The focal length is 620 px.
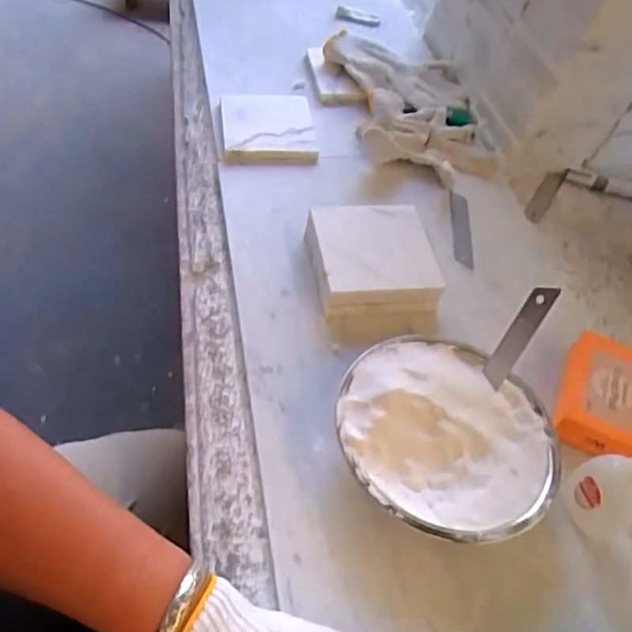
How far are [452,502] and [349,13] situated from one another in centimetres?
70.4

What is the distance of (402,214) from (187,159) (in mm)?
243

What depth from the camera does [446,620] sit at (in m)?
0.406

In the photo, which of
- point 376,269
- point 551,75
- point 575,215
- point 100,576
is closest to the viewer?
point 100,576

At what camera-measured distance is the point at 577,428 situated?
0.484 meters

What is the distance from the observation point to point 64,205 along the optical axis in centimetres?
176.8

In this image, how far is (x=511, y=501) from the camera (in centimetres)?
42.7

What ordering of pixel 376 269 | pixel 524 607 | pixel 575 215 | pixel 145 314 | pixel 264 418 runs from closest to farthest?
1. pixel 524 607
2. pixel 264 418
3. pixel 376 269
4. pixel 575 215
5. pixel 145 314

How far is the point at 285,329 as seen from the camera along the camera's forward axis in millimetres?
532

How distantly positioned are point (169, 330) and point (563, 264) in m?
1.024

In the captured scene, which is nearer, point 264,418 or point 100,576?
point 100,576

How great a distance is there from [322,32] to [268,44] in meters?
0.094

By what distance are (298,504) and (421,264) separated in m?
0.225

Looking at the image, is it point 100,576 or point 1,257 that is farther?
point 1,257

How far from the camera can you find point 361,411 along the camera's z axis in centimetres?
43.6

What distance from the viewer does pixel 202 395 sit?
19.20 inches

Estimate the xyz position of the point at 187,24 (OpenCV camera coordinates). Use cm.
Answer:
(-16.9, -38.4, 78.7)

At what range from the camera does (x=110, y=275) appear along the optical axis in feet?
5.389

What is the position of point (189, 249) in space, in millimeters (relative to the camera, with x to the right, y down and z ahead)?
(-123, -65, 586)

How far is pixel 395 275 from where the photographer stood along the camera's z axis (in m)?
0.531

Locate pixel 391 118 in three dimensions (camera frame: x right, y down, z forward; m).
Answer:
(0.081, -0.218, 0.685)

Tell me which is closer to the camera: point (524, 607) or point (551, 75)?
point (524, 607)

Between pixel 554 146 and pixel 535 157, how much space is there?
2.2 cm
